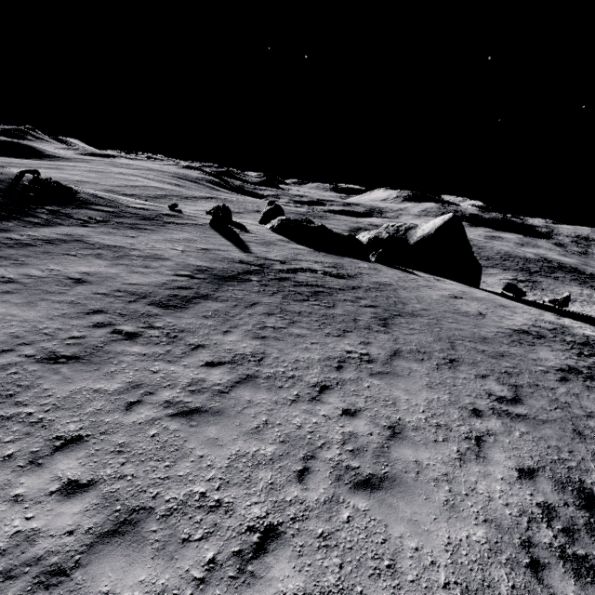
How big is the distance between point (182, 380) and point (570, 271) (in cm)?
8763

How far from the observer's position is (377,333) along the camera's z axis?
12.5 meters

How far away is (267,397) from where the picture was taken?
779 centimetres

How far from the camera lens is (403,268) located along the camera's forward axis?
1093 inches

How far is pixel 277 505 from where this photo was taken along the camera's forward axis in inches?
207

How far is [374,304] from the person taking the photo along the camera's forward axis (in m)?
15.5

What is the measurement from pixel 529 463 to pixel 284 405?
6060 millimetres

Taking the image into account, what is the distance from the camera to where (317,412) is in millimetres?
7582

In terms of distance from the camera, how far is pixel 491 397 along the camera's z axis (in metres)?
9.51

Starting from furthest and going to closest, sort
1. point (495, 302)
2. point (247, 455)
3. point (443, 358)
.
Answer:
point (495, 302)
point (443, 358)
point (247, 455)

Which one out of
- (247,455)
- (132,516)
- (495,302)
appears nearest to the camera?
(132,516)

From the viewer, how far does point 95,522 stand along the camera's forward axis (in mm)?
4559

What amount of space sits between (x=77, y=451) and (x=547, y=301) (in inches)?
1419

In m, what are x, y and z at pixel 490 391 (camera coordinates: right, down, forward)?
(6.35, 3.11, 9.80)

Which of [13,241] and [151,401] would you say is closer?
[151,401]

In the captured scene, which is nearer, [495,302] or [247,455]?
[247,455]

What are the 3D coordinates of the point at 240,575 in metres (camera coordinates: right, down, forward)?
(-0.81, 3.96, 4.23)

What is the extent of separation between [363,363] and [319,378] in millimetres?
2060

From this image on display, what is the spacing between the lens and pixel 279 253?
70.5ft

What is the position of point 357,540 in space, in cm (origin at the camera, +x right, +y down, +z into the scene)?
(99, 402, 492)

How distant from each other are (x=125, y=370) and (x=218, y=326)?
353 cm

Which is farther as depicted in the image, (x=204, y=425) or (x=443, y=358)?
(x=443, y=358)

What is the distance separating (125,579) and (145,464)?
5.83 ft
